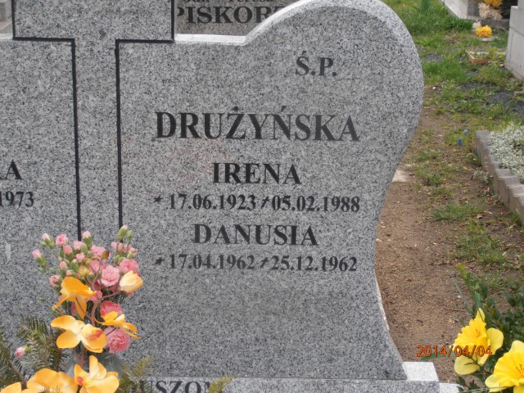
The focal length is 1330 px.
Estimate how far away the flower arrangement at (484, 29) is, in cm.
850.0
